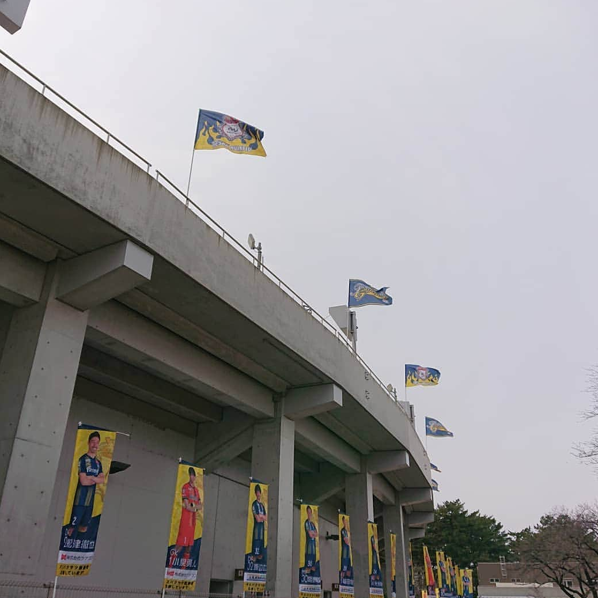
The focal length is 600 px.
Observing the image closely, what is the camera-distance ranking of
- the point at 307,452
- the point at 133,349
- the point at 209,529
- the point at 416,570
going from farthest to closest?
the point at 416,570 > the point at 307,452 > the point at 209,529 > the point at 133,349

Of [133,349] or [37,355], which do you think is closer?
[37,355]

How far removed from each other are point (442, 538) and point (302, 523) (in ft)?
197

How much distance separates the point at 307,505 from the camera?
20304 millimetres

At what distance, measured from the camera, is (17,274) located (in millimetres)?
13869

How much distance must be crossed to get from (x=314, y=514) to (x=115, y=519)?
6.68m

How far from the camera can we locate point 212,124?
699 inches

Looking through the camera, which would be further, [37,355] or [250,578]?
[250,578]

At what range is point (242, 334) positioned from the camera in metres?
18.3

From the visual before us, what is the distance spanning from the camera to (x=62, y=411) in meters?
13.7

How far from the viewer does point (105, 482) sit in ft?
44.4

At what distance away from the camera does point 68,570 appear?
1194 cm

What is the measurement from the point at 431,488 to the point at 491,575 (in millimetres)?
34537

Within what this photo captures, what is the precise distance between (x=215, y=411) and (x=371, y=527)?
9.19 meters

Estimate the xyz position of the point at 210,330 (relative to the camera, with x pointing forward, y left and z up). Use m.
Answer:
(18.18, 2.69, -0.97)

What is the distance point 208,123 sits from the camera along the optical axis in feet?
58.3

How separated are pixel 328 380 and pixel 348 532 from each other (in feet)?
19.6

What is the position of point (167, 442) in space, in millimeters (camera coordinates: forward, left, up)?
(22811, 4998, -5483)

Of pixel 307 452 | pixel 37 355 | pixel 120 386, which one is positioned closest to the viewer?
pixel 37 355

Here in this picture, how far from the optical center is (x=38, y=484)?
1272 centimetres

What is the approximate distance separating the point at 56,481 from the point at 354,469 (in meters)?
15.5

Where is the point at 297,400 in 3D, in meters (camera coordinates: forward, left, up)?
(22.11, 0.05, -3.76)

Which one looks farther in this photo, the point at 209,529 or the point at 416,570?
the point at 416,570
